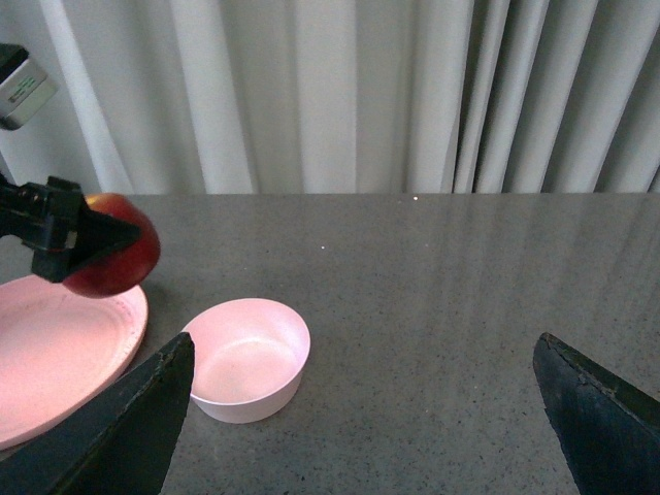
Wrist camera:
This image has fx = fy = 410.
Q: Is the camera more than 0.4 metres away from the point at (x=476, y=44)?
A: Yes.
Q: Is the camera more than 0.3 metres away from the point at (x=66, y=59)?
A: Yes.
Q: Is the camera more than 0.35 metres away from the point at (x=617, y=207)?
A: Yes.
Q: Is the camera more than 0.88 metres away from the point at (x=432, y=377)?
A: No.
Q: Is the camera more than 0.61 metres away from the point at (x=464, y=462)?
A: No.
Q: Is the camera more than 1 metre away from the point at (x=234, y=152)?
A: No.
